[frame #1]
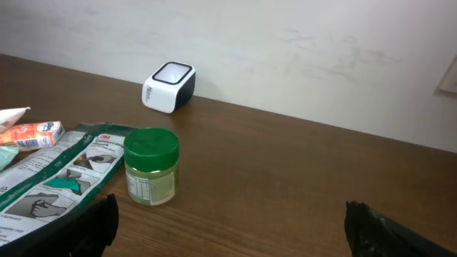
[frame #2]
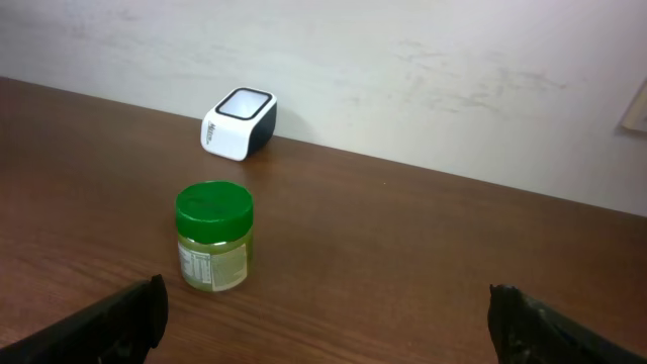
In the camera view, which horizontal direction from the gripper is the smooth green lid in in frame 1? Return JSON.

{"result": "left"}

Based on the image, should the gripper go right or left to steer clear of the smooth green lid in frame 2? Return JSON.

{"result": "right"}

